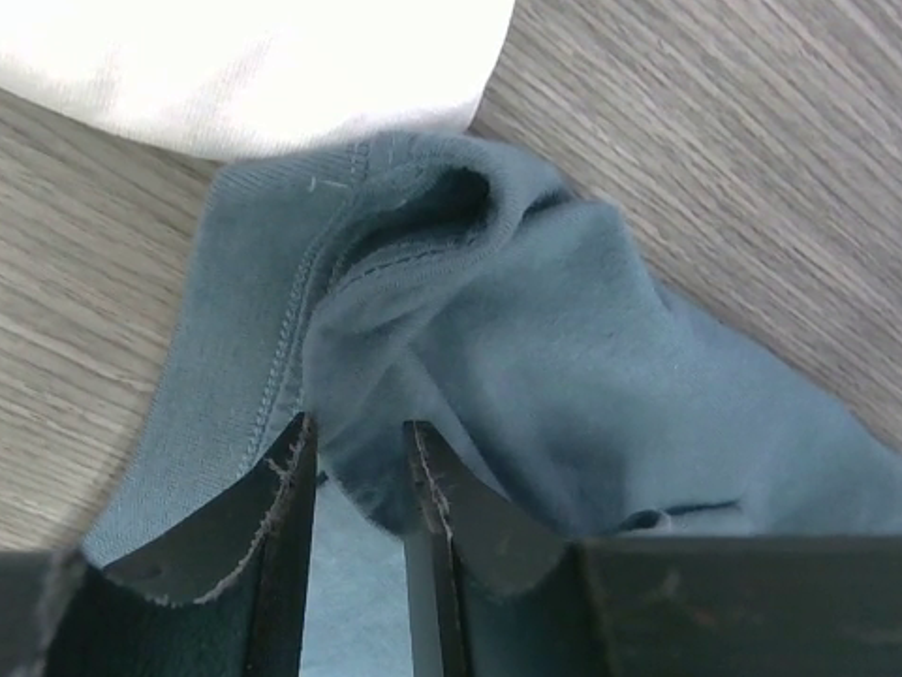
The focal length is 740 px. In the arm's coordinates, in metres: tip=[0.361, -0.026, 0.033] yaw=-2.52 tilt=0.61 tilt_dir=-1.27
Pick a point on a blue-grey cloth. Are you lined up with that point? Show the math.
Blue-grey cloth: at (388, 281)
Where the gripper would land if it went straight down: (352, 412)
Gap right in the picture ≈ 0.006 m
Gap up in the picture ≈ 0.029 m
Picture right, in the arm's axes = (cos(yaw), sin(yaw)) = (cos(-2.52), sin(-2.52)) = (-0.813, -0.582)
Picture up, in the arm's axes = (-sin(yaw), cos(yaw)) = (0.582, -0.813)
Move = gap right · picture right + gap up · picture up = 0.006 · (-0.813, -0.582) + 0.029 · (0.582, -0.813) = (0.012, -0.027) m
Goal = tip + move = (0.361, -0.026) + (0.012, -0.027) = (0.373, -0.053) m
Length of the move = √(0.012² + (-0.027)²) = 0.030 m
Lined up (within 0.02 m)? 0.030 ≥ 0.02, so no
